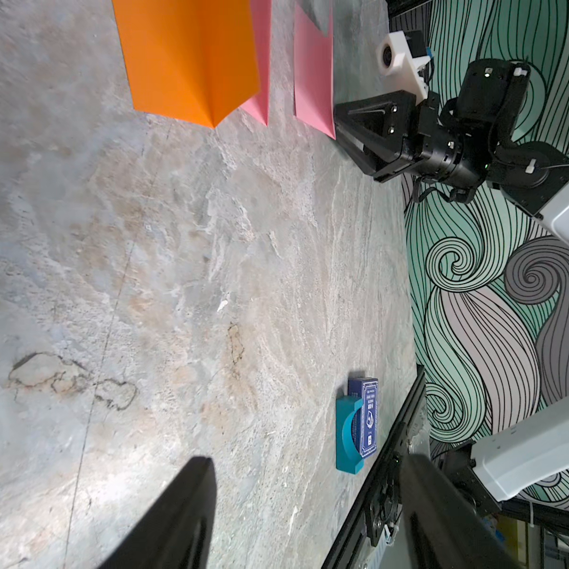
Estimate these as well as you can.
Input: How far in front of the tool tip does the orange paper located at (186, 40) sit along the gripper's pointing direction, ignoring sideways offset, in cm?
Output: 19.4
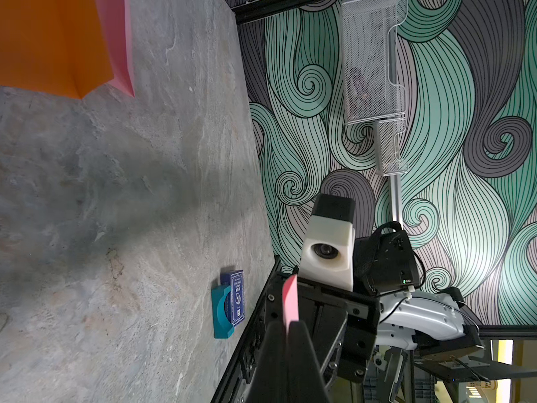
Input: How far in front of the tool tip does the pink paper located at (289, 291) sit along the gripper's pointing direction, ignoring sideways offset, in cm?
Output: 1.6
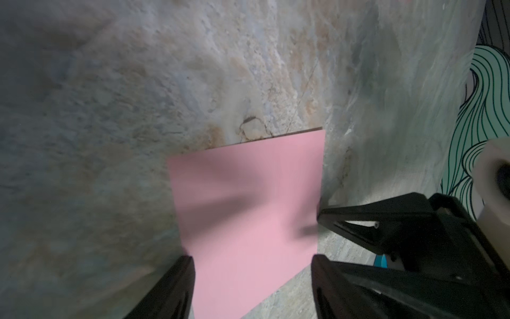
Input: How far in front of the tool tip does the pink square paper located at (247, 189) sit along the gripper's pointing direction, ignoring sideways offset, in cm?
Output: 3.2
